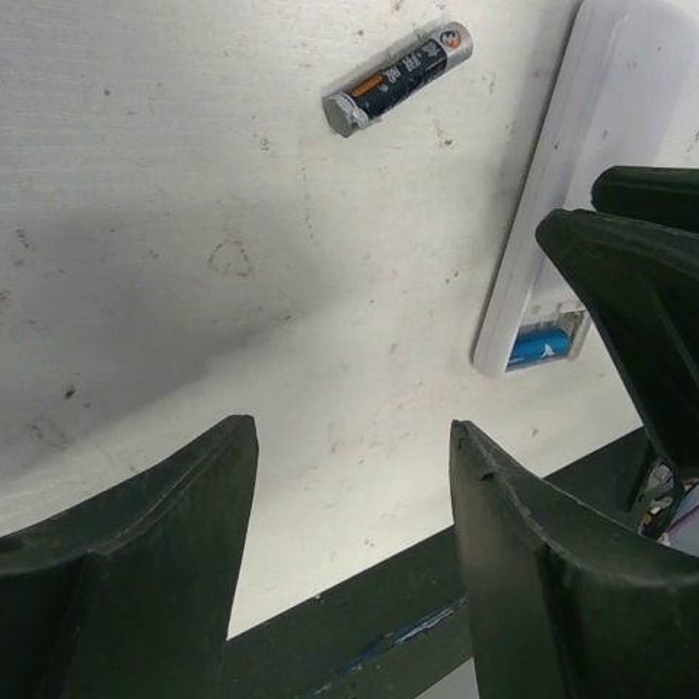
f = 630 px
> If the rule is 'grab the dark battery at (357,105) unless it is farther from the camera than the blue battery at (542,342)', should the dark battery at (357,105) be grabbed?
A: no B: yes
B
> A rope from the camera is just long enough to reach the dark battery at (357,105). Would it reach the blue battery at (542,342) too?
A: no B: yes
A
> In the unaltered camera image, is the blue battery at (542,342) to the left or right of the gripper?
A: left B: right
B
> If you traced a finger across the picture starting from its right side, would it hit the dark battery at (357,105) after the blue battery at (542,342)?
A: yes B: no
A
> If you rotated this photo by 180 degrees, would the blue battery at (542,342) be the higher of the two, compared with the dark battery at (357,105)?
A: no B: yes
B
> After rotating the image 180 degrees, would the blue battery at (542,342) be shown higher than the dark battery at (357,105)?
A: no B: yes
B
